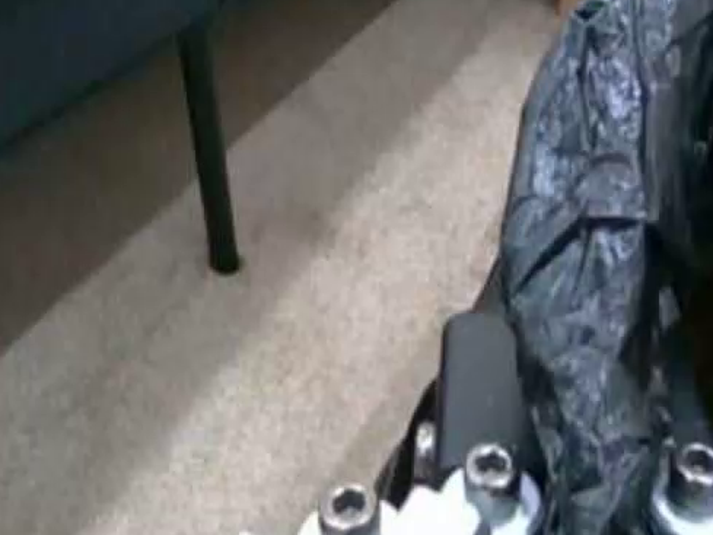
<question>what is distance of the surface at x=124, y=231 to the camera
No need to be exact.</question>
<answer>74cm.</answer>
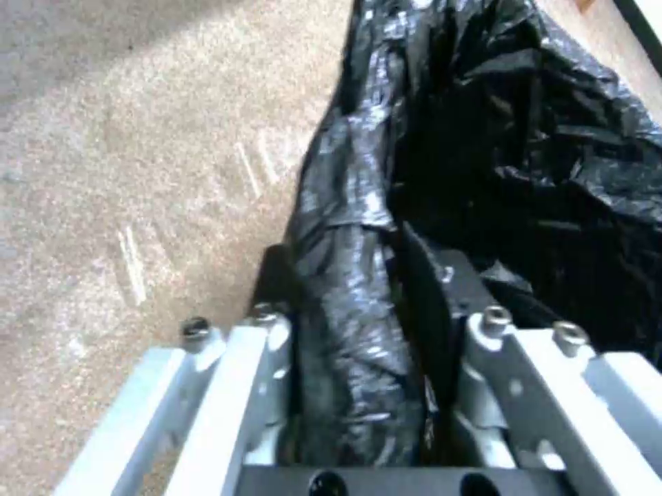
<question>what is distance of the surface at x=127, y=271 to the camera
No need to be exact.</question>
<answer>32cm.</answer>
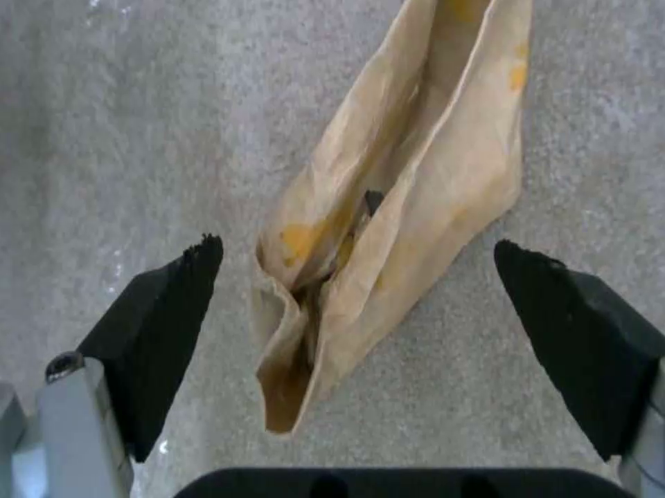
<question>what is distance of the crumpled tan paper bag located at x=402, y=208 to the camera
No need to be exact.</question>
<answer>15cm.</answer>
